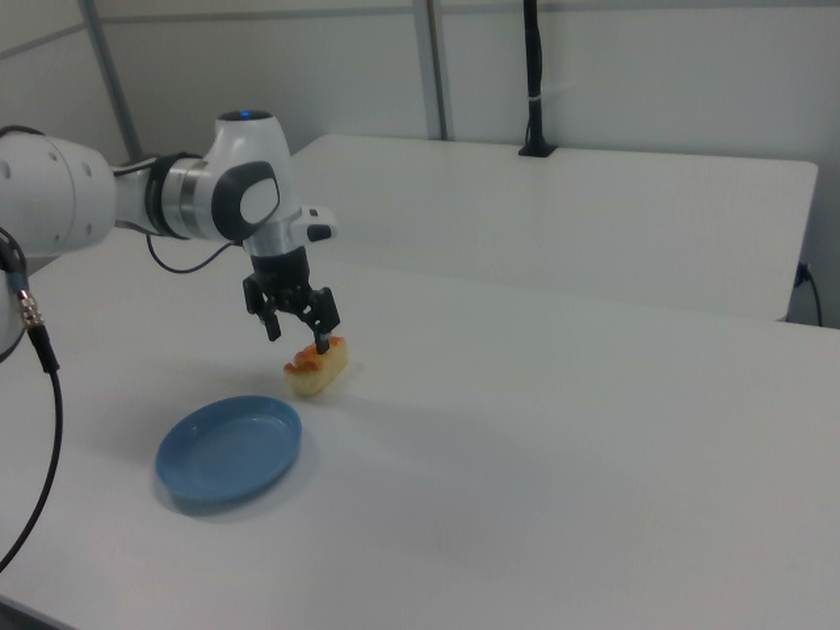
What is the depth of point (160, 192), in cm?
93.5
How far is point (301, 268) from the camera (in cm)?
107.9
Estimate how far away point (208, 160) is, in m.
0.934
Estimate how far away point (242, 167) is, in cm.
93.5
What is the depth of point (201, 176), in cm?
91.8
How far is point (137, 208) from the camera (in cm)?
94.6
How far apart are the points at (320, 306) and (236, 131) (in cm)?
25.8
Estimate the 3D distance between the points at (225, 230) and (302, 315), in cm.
21.1
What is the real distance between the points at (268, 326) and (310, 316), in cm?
9.2
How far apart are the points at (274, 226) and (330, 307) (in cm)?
14.2
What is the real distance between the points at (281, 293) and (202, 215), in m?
0.219
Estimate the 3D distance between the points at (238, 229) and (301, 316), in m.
0.205
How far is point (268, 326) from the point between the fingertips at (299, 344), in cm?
5.3
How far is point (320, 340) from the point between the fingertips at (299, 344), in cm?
5.5
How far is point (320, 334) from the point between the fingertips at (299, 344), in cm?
6.3
